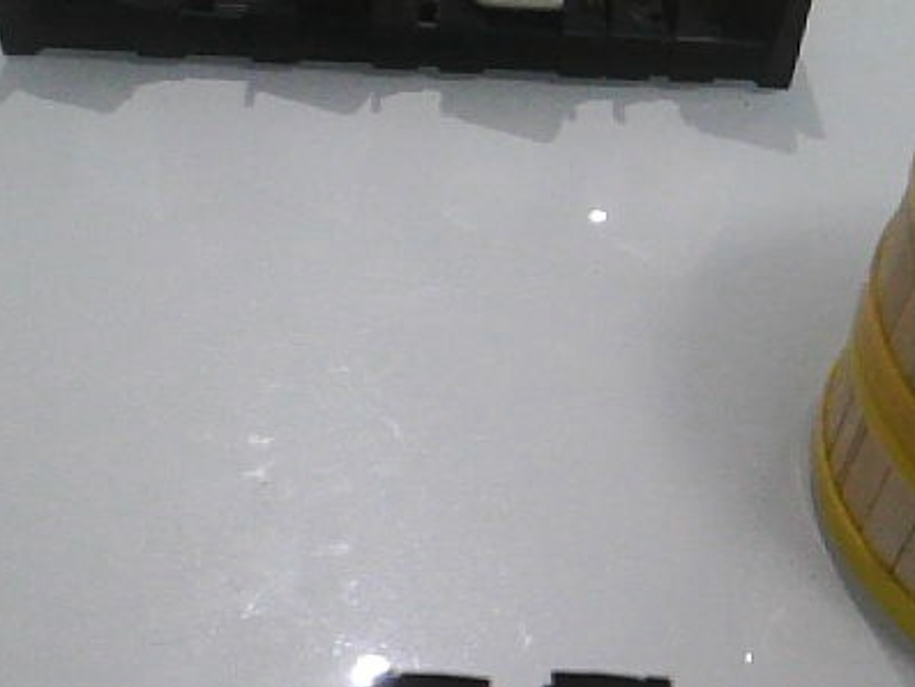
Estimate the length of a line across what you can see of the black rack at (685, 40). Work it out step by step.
True size ≈ 40.0 cm
Edge pixels: (3, 43), (798, 43)
Size in the image = 798 − 3 = 795 px
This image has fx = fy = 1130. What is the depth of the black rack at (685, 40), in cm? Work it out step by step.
Depth = focal length × true size / size in the image = 1130 × 40.0 / 795 = 56.9 cm
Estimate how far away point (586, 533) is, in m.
0.40
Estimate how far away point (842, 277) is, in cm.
50.0
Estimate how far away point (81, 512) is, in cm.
39.3
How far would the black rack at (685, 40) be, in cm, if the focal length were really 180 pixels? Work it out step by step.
Depth = focal length × true size / size in the image = 180 × 40.0 / 795 = 9.1 cm
